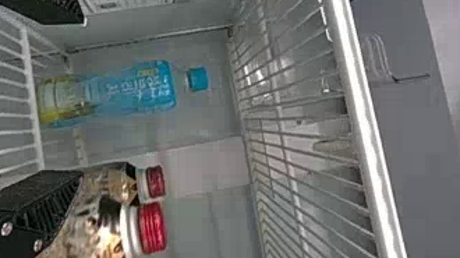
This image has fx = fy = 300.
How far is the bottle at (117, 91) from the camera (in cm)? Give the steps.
Actual size ≈ 20.0 cm
Edges: (37, 105), (207, 77)
Size in pixels = √((207 - 37)² + (105 - 77)²) = 172 px
Depth = focal length × actual size / size in pixels = 300 × 20.0 / 172 = 34.9 cm
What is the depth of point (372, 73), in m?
0.218
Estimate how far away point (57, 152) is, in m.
0.424
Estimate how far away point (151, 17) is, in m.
0.422
